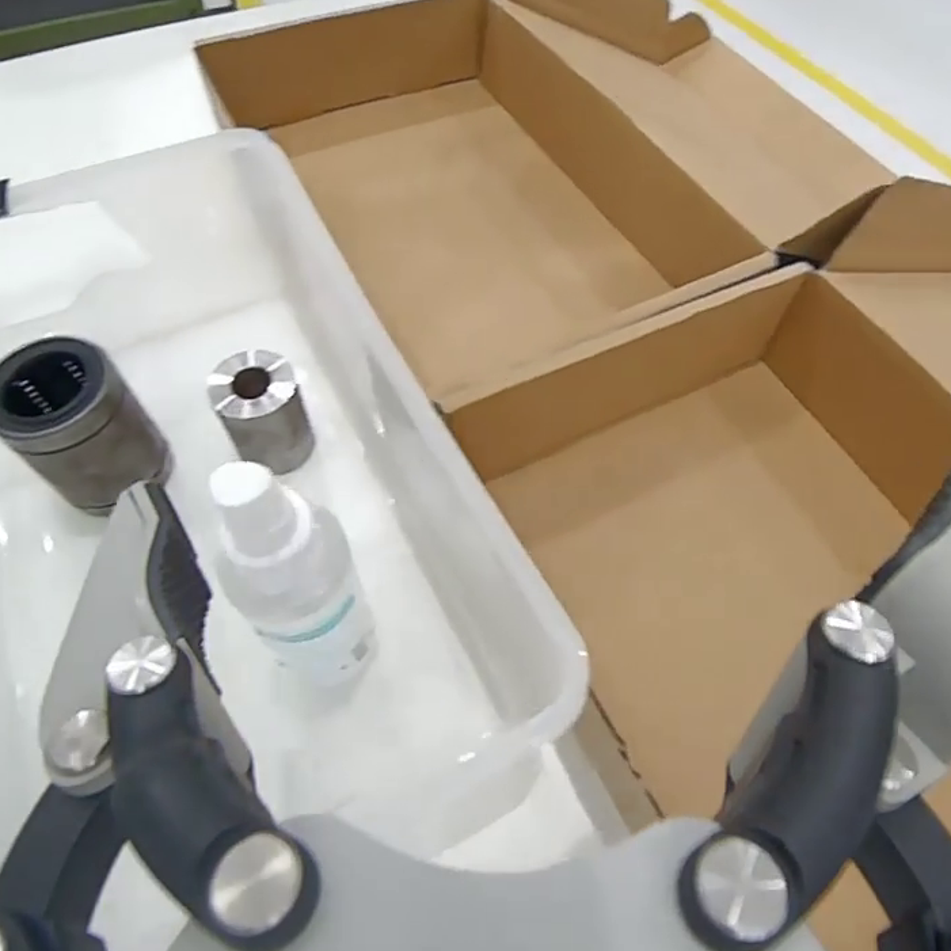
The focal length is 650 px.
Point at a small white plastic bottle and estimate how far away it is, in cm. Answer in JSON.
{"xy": [303, 578], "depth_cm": 19.0}
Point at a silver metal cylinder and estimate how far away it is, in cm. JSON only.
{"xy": [258, 407], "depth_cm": 28.1}
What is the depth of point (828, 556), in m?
0.318
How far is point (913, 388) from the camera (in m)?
0.306
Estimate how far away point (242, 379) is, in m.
0.292
